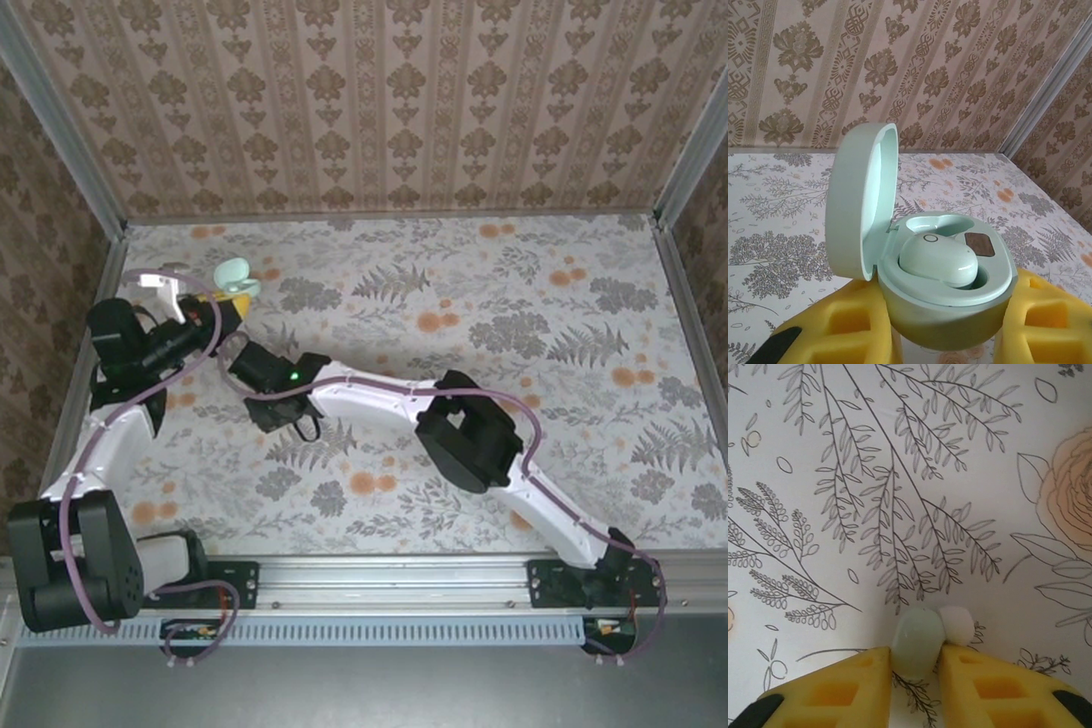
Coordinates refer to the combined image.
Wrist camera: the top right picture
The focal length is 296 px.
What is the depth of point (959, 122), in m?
0.77
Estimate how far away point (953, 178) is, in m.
0.67
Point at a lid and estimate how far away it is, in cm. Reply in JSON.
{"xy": [858, 201], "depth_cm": 6.2}
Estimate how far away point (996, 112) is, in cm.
84.3
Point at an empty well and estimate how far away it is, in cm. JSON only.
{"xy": [945, 224], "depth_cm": 10.9}
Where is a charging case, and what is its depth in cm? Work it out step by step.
Pixel: (949, 299)
Endpoints: (833, 166), (993, 334)
Span in pixels = √((993 - 833)² + (334 - 166)²) = 232 px
Actual span ≈ 5.7 cm
Depth = focal length × actual span / span in pixels = 296 × 5.7 / 232 = 7.3 cm
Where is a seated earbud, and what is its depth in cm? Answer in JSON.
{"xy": [936, 261], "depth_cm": 7.5}
